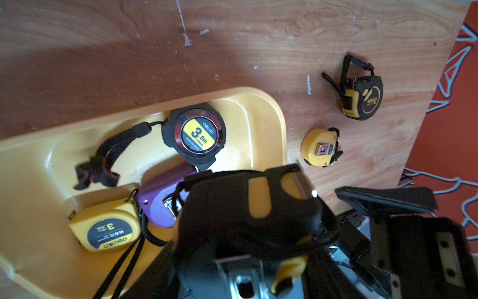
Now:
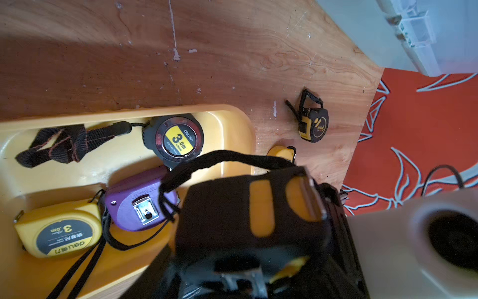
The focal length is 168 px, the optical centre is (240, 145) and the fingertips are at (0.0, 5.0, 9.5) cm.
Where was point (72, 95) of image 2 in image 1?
[95, 101]
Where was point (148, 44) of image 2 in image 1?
[156, 34]
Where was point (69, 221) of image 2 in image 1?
[110, 220]
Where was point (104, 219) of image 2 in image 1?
[140, 217]
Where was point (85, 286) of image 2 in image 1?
[130, 277]
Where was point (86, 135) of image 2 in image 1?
[112, 139]
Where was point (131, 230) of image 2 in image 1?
[166, 226]
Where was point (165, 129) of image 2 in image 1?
[182, 125]
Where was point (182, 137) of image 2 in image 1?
[201, 131]
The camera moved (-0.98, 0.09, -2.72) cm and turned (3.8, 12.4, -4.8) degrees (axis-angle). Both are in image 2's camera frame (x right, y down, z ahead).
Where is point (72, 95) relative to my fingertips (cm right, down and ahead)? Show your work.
In image 1: (95, 101)
Lens distortion: small
Corrected for the turn = (95, 101) rotated by (-3.8, -12.4, 4.8) degrees = (25, 87)
Shift in x = 25 - 72 = -47 px
Pixels from centre = 25 - 240 = -215 px
Depth = (focal length * move right - pixels from centre * move ahead) / shift = (168 * (-0.98) - (-215) * (-2.72)) / (-47) = (-164.64 - 584.8) / (-47) = -749.44 / (-47) = 15.9 cm
Right of the camera: about -16.0 cm
Down from the camera: about -4.5 cm
From the fingertips = (right, down, depth) - fingertips = (-16.0, -4.5, 15.9) - (0.0, 5.0, 9.5) = (-16.0, -9.5, 6.4) cm
Between the fingers? no
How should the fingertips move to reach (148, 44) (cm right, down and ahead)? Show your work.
In image 1: (156, 34)
Lens distortion: small
Corrected for the turn = (156, 34) rotated by (-3.8, -12.4, 4.8) degrees = (120, 27)
Shift in x = 120 - 148 = -28 px
Pixels from centre = 120 - 240 = -120 px
Depth = (focal length * move right - pixels from centre * move ahead) / shift = (168 * (-0.98) - (-120) * (-2.72)) / (-28) = (-164.64 - 326.4) / (-28) = -491.04 / (-28) = 17.5 cm
Right of the camera: about -9.6 cm
Down from the camera: about -9.9 cm
From the fingertips = (right, down, depth) - fingertips = (-9.6, -9.9, 17.5) - (0.0, 5.0, 9.5) = (-9.6, -14.9, 8.0) cm
Between the fingers? no
